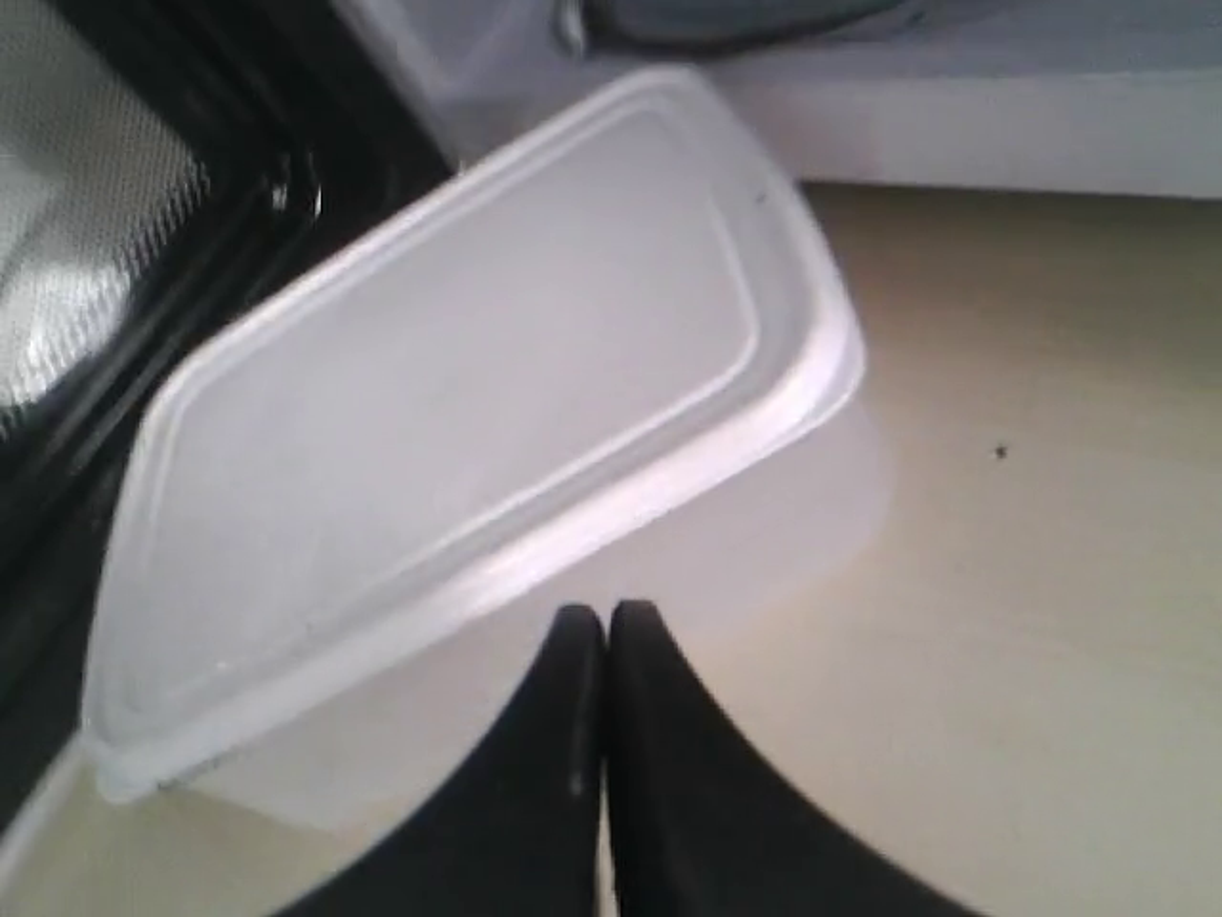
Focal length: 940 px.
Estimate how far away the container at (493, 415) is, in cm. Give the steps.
True size ≈ 18.6 cm
Opposite edges: (85, 693), (832, 261)
Apparent size = √((832 − 85)² + (693 − 261)²) = 863 px
Depth = focal length × true size / apparent size = 940 × 18.6 / 863 = 20.3 cm
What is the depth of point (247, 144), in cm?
29.1
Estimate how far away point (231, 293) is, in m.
0.295
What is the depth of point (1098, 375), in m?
0.199
